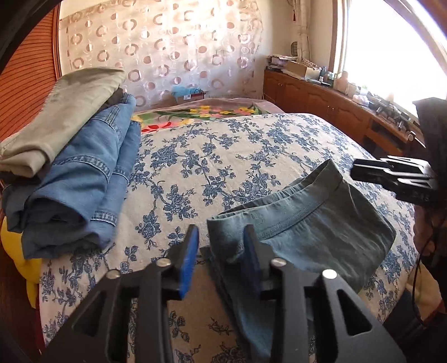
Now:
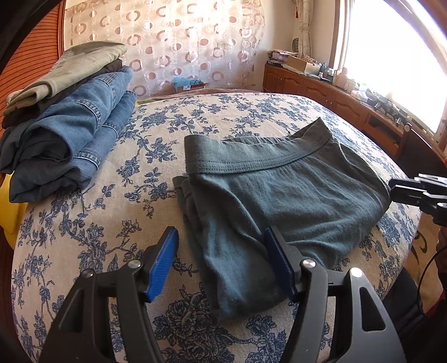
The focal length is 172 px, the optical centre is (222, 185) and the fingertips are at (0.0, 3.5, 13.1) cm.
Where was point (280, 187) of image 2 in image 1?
[297, 247]
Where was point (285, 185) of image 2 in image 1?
[302, 244]
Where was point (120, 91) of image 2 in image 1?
[125, 129]
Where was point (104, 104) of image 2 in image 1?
[110, 154]
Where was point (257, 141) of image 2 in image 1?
[275, 198]
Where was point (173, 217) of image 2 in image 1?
[206, 283]
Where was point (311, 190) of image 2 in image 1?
[325, 245]
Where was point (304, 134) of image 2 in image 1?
[316, 179]
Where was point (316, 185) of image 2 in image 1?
[328, 238]
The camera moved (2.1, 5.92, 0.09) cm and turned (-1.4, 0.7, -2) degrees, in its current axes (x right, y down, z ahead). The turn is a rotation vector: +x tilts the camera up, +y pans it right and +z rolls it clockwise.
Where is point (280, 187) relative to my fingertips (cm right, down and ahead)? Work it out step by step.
In image 1: (297, 247)
Lens distortion: too large to triangulate
Depth ≈ 13.9 cm
Right of the camera ≈ 4.9 cm
Down from the camera ≈ 0.1 cm
From the fingertips = (right, down, depth) - fingertips = (4.9, 0.1, 13.9) - (0.0, 3.5, 13.1) = (4.9, -3.4, 0.8) cm
Between the fingers? no
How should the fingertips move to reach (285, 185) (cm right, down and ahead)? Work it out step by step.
In image 1: (302, 244)
Lens distortion: too large to triangulate
Depth ≈ 14.1 cm
Right of the camera ≈ 5.5 cm
Down from the camera ≈ 0.0 cm
From the fingertips = (right, down, depth) - fingertips = (5.5, 0.0, 14.1) - (0.0, 3.5, 13.1) = (5.5, -3.5, 1.0) cm
Between the fingers? no
